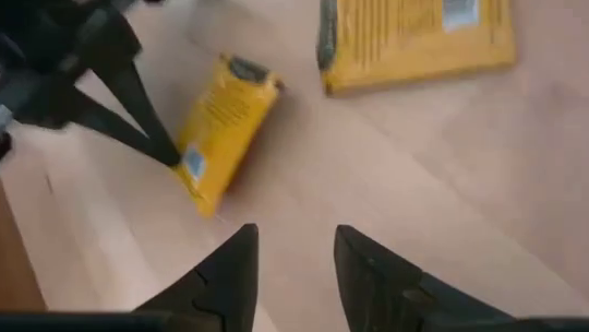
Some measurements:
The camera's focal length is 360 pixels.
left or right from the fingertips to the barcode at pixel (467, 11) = right
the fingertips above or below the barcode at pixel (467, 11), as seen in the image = below
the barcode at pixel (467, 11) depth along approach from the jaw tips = 2 inches
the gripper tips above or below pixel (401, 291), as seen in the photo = above
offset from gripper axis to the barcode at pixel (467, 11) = 3 inches to the right, 3 inches up
